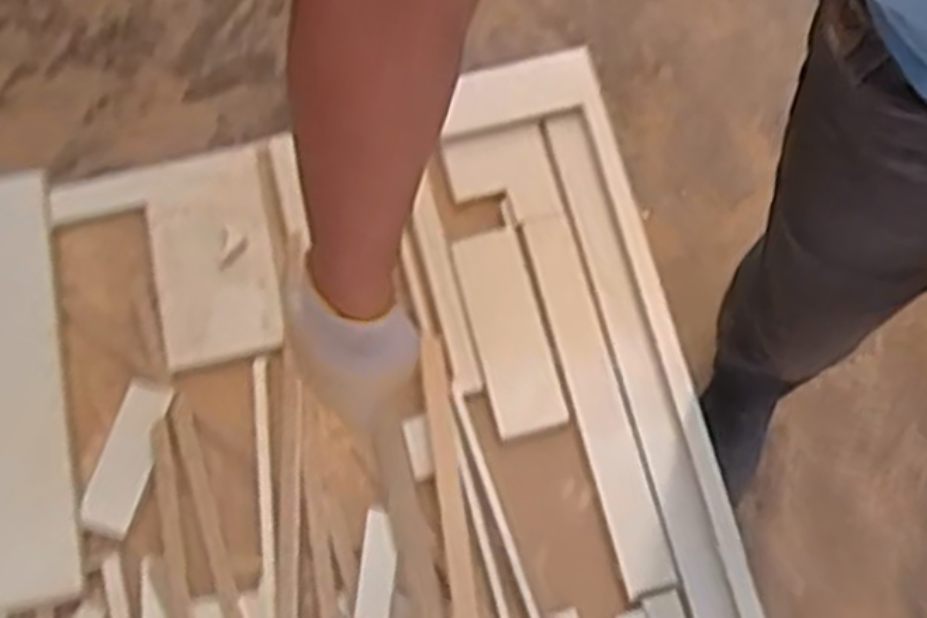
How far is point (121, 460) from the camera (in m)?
1.265
